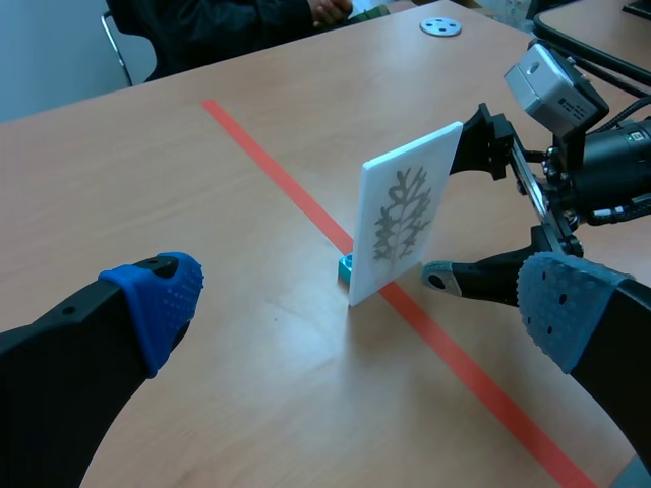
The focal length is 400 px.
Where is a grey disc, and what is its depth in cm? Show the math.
Pixel: (437, 25)
Endpoints: (420, 26), (461, 26)
Size in the image = 461 - 420 = 41 px
True size: about 7.3 cm
Depth = focal length * true size / size in the image = 400 * 7.3 / 41 = 71.2 cm
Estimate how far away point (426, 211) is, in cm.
31.0
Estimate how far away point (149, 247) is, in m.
0.38
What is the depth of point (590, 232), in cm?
40.8
